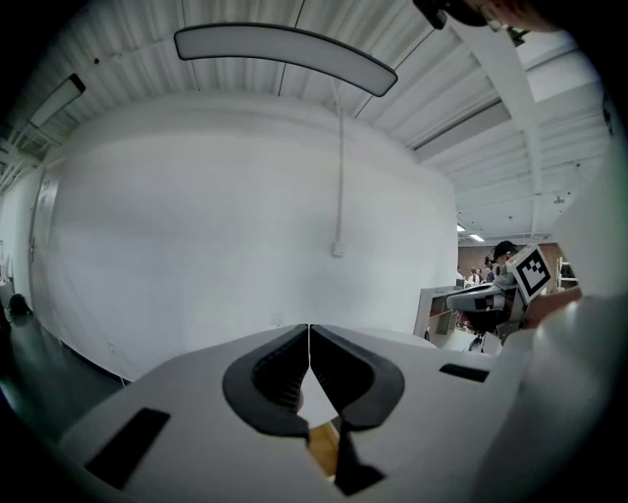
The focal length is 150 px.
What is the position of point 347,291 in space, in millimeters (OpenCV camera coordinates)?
(258, 287, 1034)

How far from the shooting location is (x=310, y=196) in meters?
0.969

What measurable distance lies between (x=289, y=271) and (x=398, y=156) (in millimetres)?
1577

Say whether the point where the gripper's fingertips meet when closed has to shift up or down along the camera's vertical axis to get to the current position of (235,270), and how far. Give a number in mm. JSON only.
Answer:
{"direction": "down", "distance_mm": 60}

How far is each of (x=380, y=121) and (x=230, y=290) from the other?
193.7 centimetres

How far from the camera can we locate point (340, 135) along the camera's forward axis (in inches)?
41.78

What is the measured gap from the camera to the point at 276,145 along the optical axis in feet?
2.959

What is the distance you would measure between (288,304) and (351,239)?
62.7 centimetres

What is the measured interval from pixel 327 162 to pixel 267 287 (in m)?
0.982

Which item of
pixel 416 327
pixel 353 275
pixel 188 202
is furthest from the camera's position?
pixel 416 327

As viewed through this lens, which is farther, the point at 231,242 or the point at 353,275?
the point at 353,275

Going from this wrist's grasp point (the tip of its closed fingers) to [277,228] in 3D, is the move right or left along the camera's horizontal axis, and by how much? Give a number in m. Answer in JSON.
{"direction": "left", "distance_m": 0.225}

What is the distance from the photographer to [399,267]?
119.9 cm

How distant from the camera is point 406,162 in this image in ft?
4.268

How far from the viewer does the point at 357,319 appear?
41.59 inches

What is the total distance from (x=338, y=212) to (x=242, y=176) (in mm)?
687

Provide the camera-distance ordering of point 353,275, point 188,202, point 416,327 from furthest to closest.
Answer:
point 416,327, point 353,275, point 188,202

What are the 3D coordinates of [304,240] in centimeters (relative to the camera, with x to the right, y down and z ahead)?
(-4.8, -7.4, 95.1)

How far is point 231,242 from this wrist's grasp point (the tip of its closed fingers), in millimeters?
867

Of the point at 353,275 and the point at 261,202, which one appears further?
the point at 353,275

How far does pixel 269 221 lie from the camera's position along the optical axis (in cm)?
88.6

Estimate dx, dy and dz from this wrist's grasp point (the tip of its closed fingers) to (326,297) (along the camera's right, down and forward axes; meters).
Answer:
(0.089, 0.259, 0.875)

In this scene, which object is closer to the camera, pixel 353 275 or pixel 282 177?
pixel 282 177

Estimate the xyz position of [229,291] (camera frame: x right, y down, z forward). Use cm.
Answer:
(-49.7, 23.8, 80.5)

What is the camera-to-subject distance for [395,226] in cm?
119.7

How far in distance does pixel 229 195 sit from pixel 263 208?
0.232 metres

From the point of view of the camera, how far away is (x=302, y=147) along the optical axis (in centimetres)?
96.0
